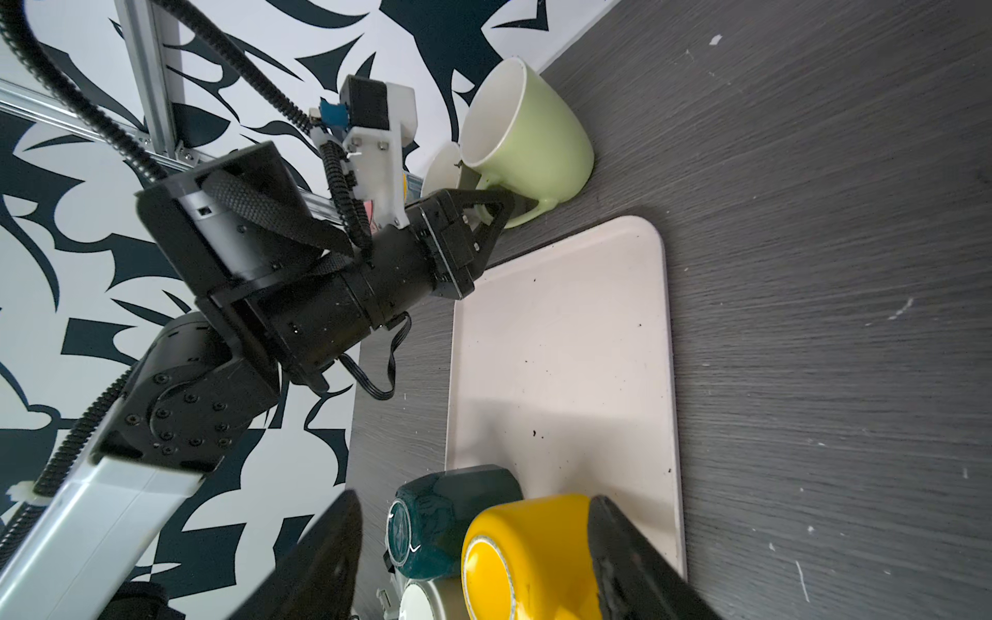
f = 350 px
object width the mug near [525, 140]	8.8 centimeters.
the mug near [525, 140] depth from viewpoint	26.9 centimeters.
